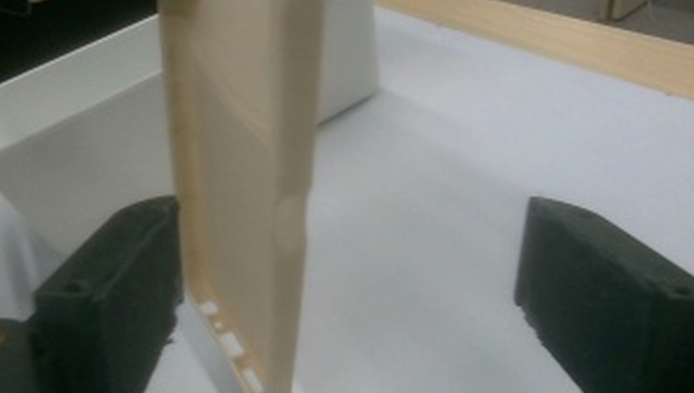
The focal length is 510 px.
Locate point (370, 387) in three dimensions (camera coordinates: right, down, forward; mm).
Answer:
(10, 85, 229)

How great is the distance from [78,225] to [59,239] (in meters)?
0.015

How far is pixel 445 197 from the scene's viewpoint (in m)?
0.306

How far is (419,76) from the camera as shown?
40.7cm

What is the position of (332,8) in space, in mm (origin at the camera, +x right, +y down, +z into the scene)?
(-10, -122, 329)

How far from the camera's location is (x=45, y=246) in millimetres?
334

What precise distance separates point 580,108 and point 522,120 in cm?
3.8

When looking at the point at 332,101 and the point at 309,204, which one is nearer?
the point at 309,204

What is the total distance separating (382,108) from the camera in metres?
0.382

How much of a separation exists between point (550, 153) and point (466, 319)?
129 mm

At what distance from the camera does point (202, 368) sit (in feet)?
0.813

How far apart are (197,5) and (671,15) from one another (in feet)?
6.431

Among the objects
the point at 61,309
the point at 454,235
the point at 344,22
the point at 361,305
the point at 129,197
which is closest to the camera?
the point at 61,309

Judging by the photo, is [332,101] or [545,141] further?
[332,101]

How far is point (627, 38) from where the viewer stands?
0.431 m

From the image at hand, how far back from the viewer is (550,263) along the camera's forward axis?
0.087 metres

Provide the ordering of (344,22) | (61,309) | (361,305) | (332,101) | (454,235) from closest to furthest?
(61,309) → (361,305) → (454,235) → (344,22) → (332,101)

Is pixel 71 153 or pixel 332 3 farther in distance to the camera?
pixel 332 3

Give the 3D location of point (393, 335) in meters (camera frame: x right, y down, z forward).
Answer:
(0.022, 0.067, 0.246)

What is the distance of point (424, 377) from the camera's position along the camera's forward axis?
0.750ft

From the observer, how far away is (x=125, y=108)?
283mm

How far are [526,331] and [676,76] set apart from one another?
0.853 ft
